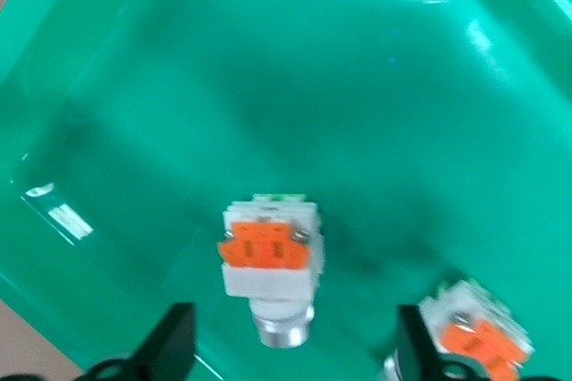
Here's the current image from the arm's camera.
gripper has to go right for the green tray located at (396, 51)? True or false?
True.
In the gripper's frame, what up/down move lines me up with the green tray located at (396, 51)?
Up 4.0 inches.
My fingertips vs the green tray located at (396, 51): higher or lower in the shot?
Lower.
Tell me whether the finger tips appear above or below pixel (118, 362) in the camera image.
Above.
